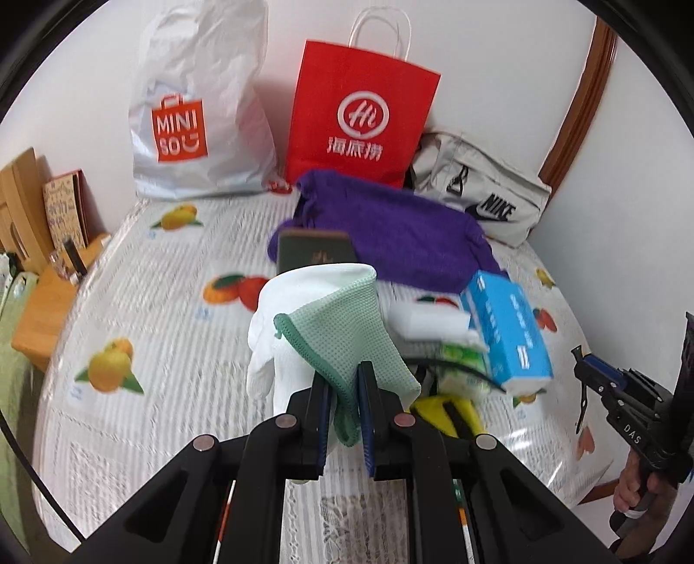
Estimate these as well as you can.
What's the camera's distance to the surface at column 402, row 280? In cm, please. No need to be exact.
34cm.
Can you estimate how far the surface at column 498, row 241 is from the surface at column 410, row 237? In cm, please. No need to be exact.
27cm.
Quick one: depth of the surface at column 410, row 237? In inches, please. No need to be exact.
17in.
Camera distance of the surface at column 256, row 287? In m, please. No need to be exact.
0.29m.
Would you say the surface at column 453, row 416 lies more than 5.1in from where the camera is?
Yes.
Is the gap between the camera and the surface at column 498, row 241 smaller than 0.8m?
Yes.
